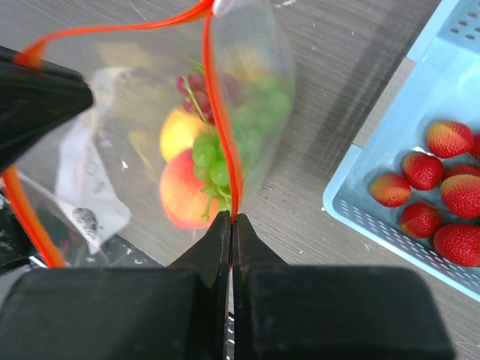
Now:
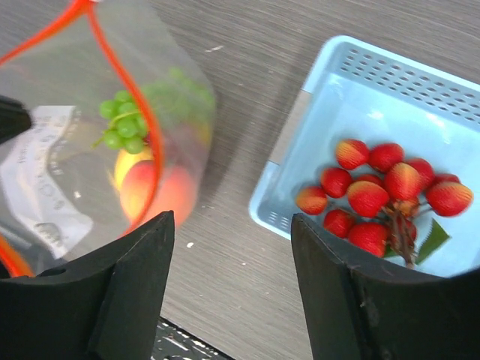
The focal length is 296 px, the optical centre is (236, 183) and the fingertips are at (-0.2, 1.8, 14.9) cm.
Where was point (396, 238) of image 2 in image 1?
out of view
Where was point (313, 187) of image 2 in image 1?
[392, 175]
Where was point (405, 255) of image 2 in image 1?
out of view
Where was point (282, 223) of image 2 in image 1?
[356, 216]
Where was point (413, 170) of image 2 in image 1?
out of view
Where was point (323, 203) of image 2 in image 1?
[405, 195]
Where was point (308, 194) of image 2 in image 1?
[388, 184]
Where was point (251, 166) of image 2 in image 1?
[316, 145]
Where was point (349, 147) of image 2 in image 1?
[449, 131]
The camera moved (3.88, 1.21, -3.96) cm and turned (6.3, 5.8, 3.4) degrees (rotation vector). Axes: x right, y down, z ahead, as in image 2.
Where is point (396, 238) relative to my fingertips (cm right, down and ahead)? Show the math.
Match in image 1: out of view, so can't triangulate
Depth ≈ 29.1 cm
Right of the camera ≈ 16.0 cm
Down from the camera ≈ 5.4 cm
From the fingertips = (right, down, depth) - fingertips = (16.0, 5.4, 29.1) - (-0.2, 1.8, 14.9) = (16.2, 3.6, 14.2) cm
Would closing now pinch that exact spot? no
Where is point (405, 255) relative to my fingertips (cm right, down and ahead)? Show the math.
Match in image 1: out of view, so can't triangulate
Depth ≈ 27.8 cm
Right of the camera ≈ 16.1 cm
Down from the camera ≈ 6.8 cm
From the fingertips = (right, down, depth) - fingertips = (16.1, 6.8, 27.8) - (-0.2, 1.8, 14.9) = (16.3, 5.0, 12.9) cm
Would closing now pinch that exact spot? no
